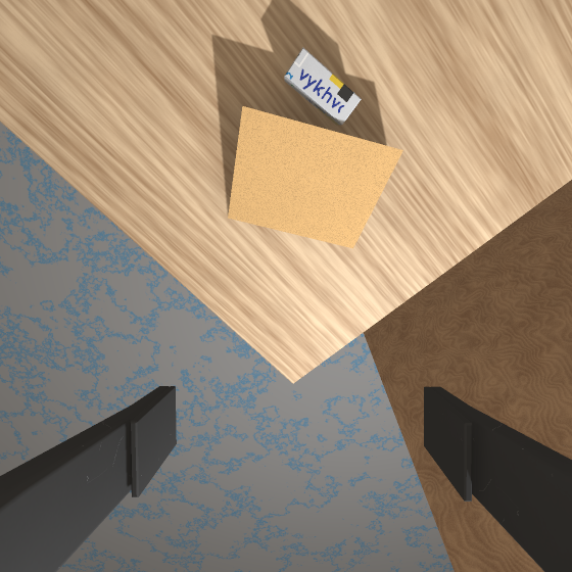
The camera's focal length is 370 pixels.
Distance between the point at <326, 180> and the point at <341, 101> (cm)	6.4
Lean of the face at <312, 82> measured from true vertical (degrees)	90
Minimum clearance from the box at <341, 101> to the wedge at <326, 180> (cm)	0.7
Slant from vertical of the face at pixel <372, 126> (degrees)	90
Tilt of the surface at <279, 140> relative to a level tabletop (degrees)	26
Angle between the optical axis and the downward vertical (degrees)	24
